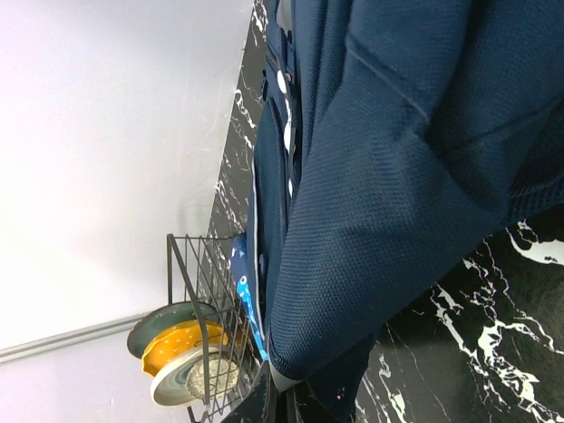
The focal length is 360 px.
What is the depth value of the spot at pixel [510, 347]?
It's about 0.033 meters away.
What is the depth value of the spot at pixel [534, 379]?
It's about 0.031 meters away.
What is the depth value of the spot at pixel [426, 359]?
It's about 0.032 meters away.
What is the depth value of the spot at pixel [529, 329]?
It's about 0.034 meters away.
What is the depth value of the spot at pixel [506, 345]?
It's about 0.033 meters away.
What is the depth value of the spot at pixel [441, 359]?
It's about 0.032 meters away.
